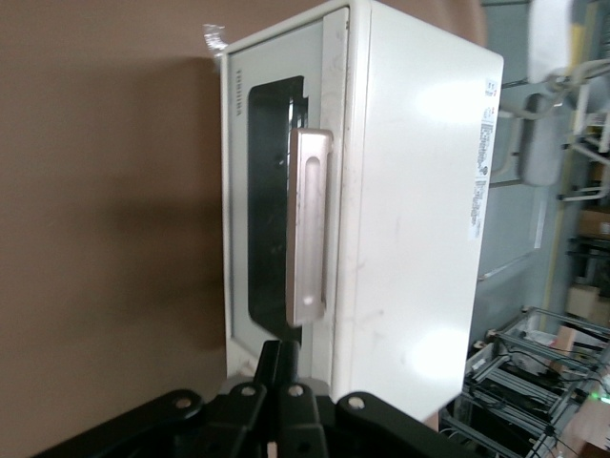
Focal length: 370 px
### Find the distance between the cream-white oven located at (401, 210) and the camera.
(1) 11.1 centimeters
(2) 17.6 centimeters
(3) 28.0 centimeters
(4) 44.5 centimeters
3

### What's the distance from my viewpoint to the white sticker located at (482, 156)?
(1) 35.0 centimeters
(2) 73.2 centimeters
1

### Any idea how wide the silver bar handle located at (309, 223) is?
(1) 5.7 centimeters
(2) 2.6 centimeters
2

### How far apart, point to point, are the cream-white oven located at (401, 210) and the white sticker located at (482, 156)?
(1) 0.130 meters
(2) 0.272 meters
1

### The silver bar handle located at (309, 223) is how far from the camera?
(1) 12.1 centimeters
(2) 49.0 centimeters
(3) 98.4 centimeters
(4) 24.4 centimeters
4

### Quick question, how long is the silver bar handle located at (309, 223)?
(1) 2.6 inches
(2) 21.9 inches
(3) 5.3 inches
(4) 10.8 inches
3

